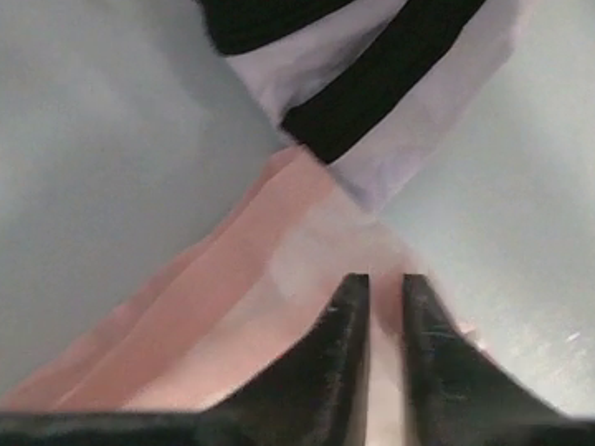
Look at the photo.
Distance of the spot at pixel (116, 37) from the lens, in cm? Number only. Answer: 18.1
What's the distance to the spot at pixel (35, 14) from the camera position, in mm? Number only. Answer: 172
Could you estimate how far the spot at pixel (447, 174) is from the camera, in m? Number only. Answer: 0.237
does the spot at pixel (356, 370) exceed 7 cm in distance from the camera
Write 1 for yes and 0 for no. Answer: 1
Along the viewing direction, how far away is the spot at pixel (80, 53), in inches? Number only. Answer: 7.0
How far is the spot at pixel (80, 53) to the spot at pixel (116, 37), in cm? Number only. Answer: 1.0
